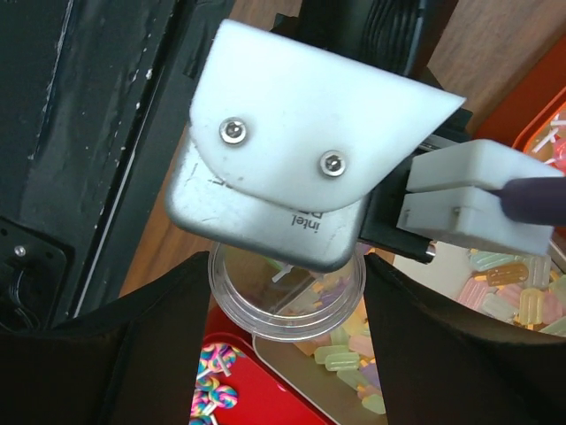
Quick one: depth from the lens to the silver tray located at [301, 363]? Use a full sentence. Measured from the camera, the silver tray located at [301, 363] is 26.5 centimeters away.
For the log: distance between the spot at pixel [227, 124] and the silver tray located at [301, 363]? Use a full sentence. The estimated distance from the silver tray located at [301, 363] to the spot at pixel [227, 124] is 23.8 centimeters.
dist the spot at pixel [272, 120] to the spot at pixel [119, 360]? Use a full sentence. In the real scene, the spot at pixel [272, 120] and the spot at pixel [119, 360] are separated by 5.6 centimeters, point to point.
